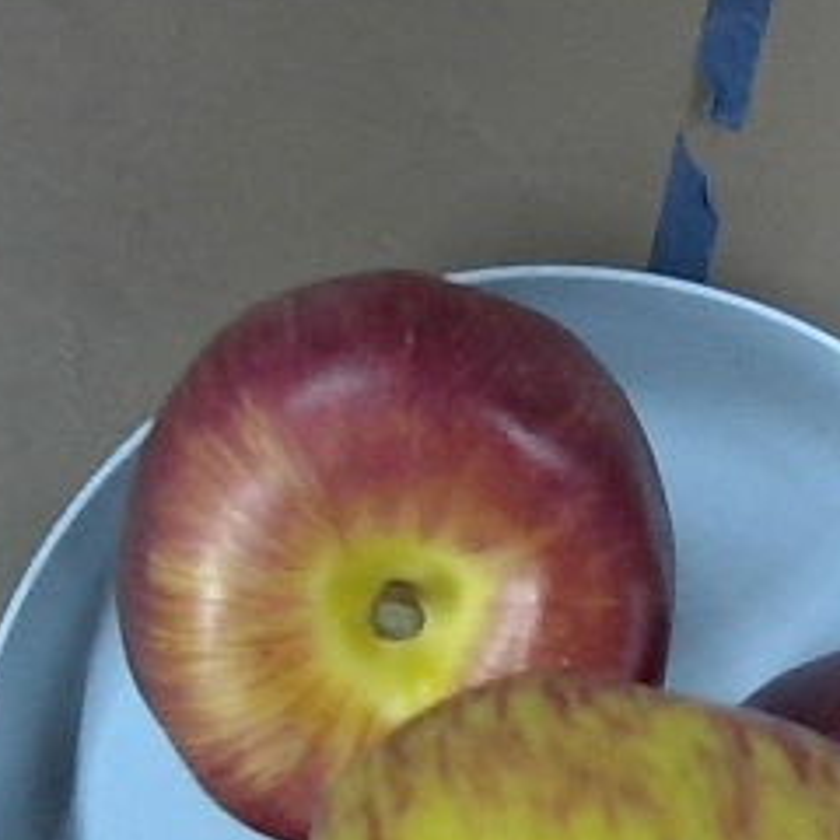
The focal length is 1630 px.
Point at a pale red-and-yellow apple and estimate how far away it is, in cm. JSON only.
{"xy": [393, 495], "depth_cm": 19.4}
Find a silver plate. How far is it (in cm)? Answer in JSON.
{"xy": [838, 512], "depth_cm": 26.4}
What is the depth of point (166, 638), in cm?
19.8
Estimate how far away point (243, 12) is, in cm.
25.7
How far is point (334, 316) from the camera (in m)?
0.200
